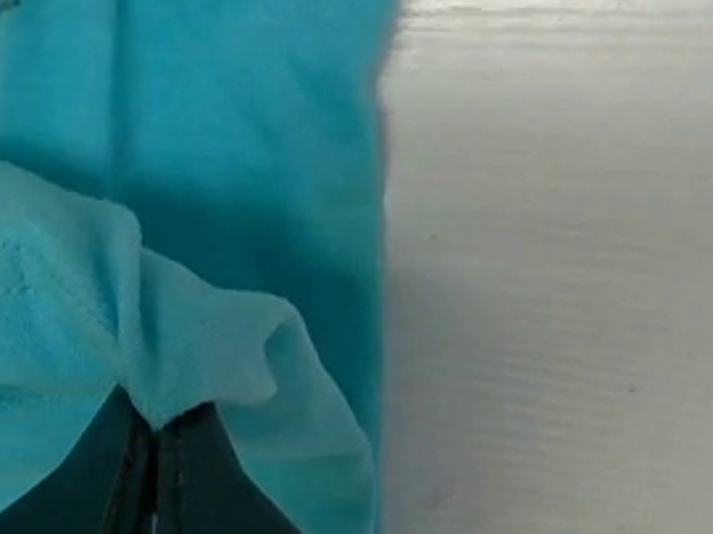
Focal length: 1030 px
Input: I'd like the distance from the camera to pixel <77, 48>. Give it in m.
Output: 0.234 m from the camera.
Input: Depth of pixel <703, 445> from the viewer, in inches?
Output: The depth is 10.2 in.
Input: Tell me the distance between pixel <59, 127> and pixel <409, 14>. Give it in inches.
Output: About 3.4 in, straight-line.
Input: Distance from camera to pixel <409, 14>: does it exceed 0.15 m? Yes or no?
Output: Yes
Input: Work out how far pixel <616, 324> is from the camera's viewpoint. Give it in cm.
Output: Looks like 25.4 cm.
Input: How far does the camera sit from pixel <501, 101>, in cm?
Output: Somewhere near 24.4 cm.
